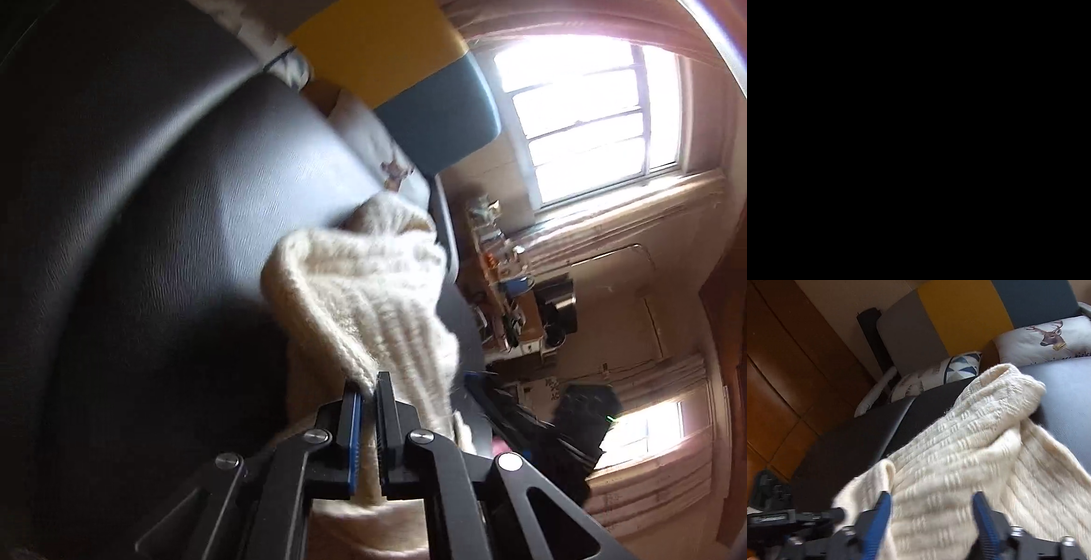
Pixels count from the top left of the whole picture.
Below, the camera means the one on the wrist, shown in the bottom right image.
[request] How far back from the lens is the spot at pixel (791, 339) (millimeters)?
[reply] 1040 millimeters
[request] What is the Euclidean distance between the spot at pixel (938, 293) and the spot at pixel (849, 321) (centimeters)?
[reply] 81.1 centimeters
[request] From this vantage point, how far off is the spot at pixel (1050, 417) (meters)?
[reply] 0.203 meters
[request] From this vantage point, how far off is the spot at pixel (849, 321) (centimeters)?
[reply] 126.3 centimeters
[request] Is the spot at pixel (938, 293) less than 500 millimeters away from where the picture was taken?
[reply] no
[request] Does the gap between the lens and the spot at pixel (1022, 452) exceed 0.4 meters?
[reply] no
